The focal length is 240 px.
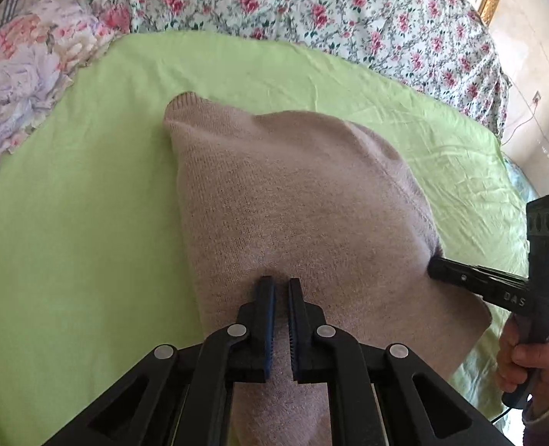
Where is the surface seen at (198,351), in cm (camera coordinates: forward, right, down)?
(7.1, -2.7, 4.5)

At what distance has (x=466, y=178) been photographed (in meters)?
0.375

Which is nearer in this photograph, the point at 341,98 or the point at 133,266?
the point at 133,266

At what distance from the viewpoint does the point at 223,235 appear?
13.2 centimetres

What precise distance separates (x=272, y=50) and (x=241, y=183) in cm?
37.6

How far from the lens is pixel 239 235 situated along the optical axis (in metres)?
0.133

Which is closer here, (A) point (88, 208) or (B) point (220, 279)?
(B) point (220, 279)

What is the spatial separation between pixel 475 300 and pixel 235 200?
0.259m

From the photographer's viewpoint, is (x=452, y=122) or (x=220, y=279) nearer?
(x=220, y=279)

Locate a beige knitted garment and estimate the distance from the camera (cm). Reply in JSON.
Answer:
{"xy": [294, 196], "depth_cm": 15.8}

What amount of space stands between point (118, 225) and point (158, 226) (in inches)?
1.43

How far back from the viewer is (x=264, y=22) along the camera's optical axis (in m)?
0.349

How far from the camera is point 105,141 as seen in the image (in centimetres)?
20.1

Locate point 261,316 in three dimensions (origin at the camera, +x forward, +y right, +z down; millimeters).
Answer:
(89, -5, 37)

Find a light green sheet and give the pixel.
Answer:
(71, 216)

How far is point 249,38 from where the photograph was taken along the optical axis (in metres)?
0.370

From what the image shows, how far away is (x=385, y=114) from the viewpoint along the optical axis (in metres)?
0.393

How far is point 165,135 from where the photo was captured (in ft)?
0.744

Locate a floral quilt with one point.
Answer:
(321, 8)

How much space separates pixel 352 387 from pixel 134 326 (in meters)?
0.139
